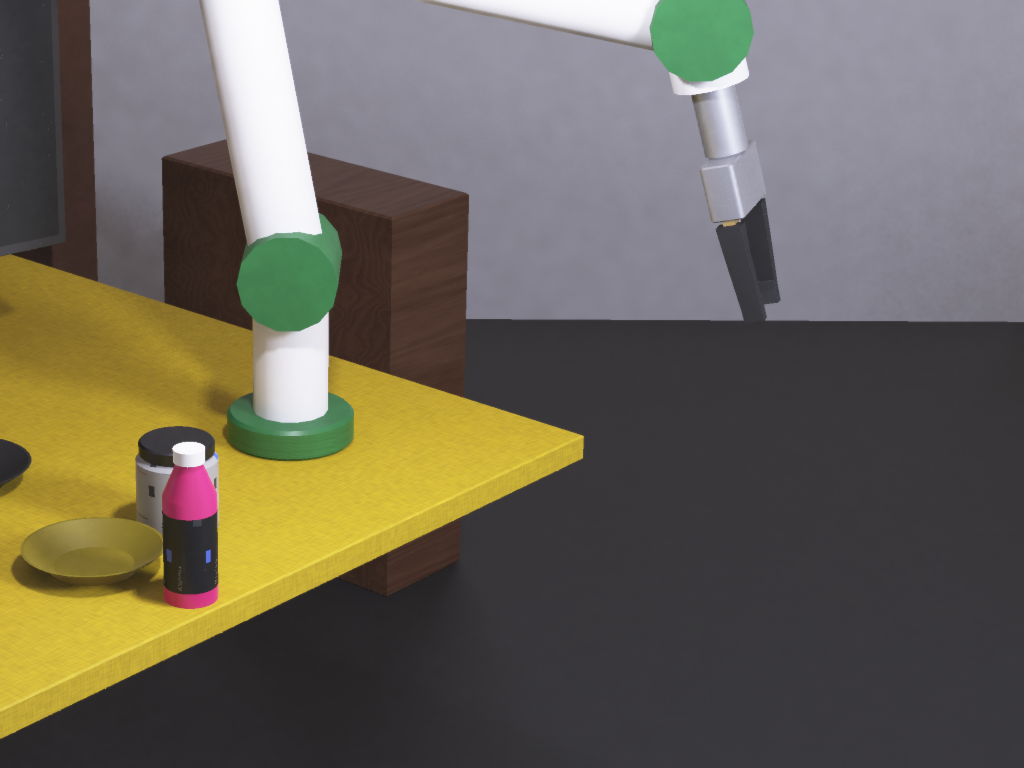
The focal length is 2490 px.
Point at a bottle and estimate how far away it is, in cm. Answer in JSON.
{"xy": [190, 531], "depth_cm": 233.1}
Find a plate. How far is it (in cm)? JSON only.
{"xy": [93, 549], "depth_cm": 246.7}
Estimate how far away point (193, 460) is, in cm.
231.8
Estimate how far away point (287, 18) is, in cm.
523.0
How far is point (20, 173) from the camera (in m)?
2.842
